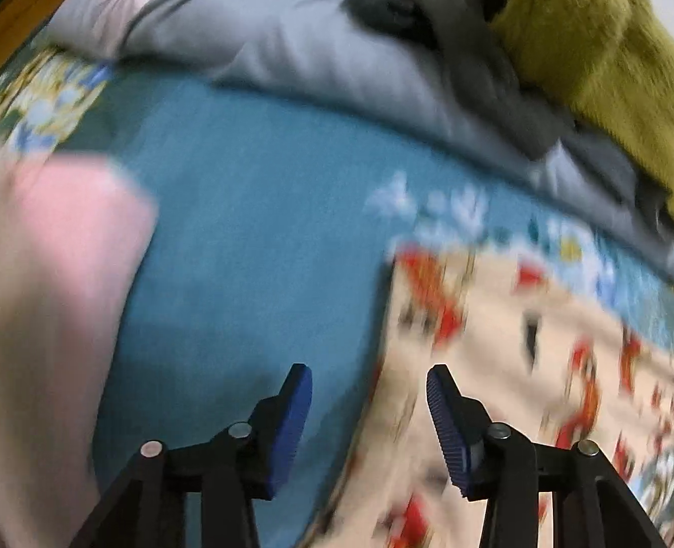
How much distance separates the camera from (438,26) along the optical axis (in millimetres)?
160

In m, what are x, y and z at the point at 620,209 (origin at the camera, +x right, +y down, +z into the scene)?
(0.252, -0.061, 0.187)

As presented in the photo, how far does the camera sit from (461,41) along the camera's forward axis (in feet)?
0.531

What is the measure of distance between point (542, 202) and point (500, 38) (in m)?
0.139

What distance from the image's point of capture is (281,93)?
0.215m

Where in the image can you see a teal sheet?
(240,236)

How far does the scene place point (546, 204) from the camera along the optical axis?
0.694 ft

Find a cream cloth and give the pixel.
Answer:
[512,338]

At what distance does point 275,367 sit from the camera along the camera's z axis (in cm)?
16.6

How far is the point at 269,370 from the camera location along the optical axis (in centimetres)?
16.6

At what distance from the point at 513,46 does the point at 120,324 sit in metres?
0.334

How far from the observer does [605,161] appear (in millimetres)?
174

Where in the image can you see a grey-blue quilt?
(270, 30)

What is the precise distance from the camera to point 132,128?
0.649ft

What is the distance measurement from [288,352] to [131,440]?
12.6cm

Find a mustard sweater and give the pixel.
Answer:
[598, 70]

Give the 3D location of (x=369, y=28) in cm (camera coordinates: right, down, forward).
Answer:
(2.0, -19.2, 18.5)

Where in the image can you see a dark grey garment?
(461,51)
